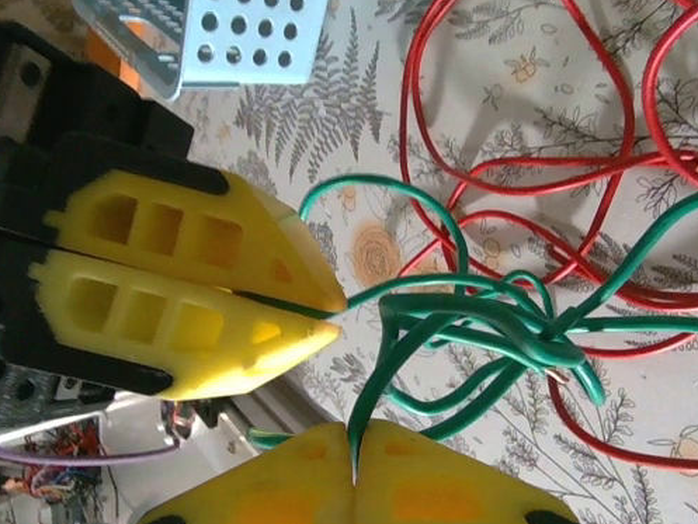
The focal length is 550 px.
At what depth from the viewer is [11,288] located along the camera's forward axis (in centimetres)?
11.9

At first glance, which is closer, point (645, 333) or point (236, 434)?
point (645, 333)

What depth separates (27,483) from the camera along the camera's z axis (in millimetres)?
896

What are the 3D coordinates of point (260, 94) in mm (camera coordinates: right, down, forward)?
(-59, -111, 359)

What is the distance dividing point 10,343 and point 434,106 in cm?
19.2

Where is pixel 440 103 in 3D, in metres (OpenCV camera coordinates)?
(0.041, -0.071, 0.243)

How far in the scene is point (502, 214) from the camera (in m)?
0.22

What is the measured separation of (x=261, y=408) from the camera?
42.1cm

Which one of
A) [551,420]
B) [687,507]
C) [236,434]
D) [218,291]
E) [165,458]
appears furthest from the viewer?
[165,458]

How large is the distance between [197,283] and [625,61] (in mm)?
156

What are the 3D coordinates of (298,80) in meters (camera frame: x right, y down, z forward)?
(-0.028, -0.102, 0.305)

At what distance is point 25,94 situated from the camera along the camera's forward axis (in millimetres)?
138

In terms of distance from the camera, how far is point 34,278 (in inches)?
4.63

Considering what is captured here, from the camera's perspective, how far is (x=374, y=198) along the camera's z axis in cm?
28.7

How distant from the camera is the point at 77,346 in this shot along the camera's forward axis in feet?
0.38

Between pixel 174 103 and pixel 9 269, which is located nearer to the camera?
pixel 9 269

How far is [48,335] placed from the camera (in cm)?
11.6

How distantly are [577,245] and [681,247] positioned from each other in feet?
0.12

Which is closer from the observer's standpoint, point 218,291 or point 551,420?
point 218,291

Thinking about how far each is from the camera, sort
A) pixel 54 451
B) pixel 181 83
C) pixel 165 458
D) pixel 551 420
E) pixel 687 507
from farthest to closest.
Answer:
pixel 54 451, pixel 165 458, pixel 181 83, pixel 551 420, pixel 687 507

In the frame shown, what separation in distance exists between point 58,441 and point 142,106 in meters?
0.78

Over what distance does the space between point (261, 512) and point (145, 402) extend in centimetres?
63.2

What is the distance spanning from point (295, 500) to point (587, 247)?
0.519 feet
